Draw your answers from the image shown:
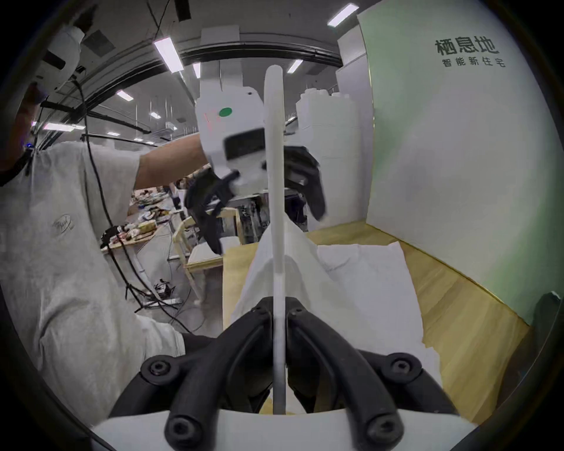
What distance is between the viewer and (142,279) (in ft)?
3.398

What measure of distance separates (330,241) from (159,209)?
167.3 cm

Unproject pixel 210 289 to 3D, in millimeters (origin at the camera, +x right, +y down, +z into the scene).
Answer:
(-697, 617, 1465)

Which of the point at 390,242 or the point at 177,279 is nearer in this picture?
the point at 390,242

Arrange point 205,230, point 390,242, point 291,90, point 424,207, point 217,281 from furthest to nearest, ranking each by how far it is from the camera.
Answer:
1. point 291,90
2. point 217,281
3. point 390,242
4. point 424,207
5. point 205,230

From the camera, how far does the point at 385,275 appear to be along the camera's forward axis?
42.1 cm

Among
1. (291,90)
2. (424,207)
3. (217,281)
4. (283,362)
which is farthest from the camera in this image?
(291,90)

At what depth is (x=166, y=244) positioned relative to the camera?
2.568 m

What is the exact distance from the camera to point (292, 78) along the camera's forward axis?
4122 millimetres

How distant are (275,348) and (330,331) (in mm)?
34

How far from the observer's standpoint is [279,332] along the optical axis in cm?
8.1

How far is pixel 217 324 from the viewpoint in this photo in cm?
107.2

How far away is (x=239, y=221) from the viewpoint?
1280 mm

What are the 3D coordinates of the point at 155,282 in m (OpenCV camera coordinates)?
(-1.513, 0.680, 1.556)

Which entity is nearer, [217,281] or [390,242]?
[390,242]

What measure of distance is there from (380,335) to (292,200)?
2.092 meters

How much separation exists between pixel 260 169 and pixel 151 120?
22.792 ft

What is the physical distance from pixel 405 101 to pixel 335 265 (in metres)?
0.735

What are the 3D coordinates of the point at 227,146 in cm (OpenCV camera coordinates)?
(-5.0, -7.3, 13.6)

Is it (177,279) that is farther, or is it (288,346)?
(177,279)

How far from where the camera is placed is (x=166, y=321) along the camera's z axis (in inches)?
41.29

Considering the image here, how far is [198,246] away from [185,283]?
0.534 meters

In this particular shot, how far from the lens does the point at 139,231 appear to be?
1.027m
